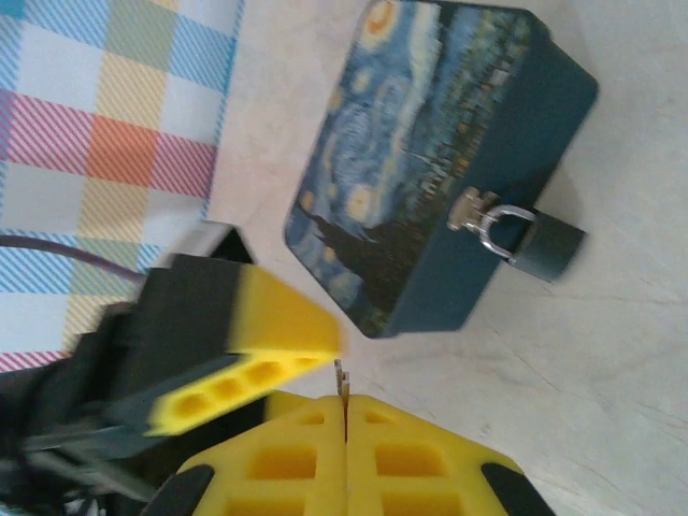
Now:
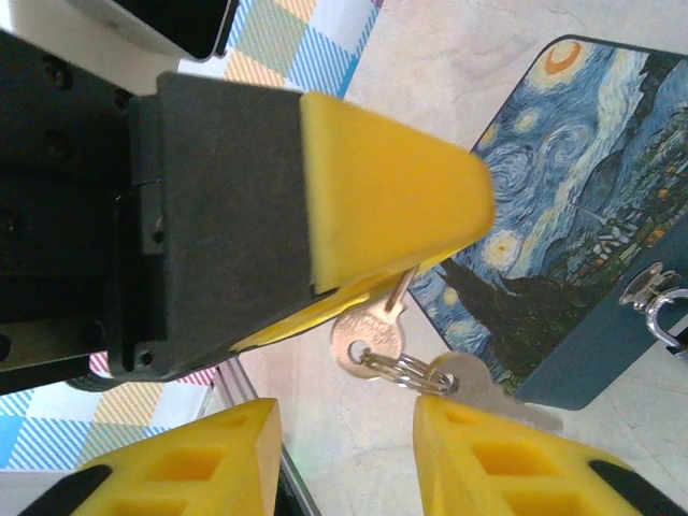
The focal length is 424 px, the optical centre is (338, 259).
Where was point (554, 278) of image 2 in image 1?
[399, 220]
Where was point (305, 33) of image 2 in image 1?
[178, 24]
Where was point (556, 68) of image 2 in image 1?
[376, 27]
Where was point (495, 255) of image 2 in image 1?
[355, 209]
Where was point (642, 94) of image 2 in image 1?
[441, 43]
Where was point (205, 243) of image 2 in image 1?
moved
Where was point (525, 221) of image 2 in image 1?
[373, 174]
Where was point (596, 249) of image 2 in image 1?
[425, 187]
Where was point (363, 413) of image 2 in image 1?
[298, 381]
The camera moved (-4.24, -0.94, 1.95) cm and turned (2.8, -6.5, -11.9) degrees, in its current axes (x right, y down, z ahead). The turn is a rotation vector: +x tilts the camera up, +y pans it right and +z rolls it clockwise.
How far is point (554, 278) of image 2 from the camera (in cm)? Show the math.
Match in image 1: (399, 220)
Lens distortion: small
Without the rotation = (399, 220) rotated by (-2.8, 6.5, 11.9) degrees = (453, 259)
Shift in x = 453 - 554 = -101 px
Pixels from centre = 453 - 338 = 115 px
Depth = (focal length × move right - pixels from centre × move ahead) / shift = (424 × (-4.24) - 115 × 1.95) / (-101) = (-1797.76 - 224.25) / (-101) = -2022.01 / (-101) = 20.0 cm
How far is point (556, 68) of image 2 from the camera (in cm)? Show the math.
Match in image 1: (376, 27)
Lens distortion: small
Without the rotation = (376, 27) rotated by (-2.8, 6.5, 11.9) degrees = (469, 66)
Shift in x = 469 - 556 = -87 px
Pixels from centre = 469 - 338 = 131 px
Depth = (focal length × move right - pixels from centre × move ahead) / shift = (424 × (-4.24) - 131 × 1.95) / (-87) = (-1797.76 - 255.45) / (-87) = -2053.21 / (-87) = 23.6 cm
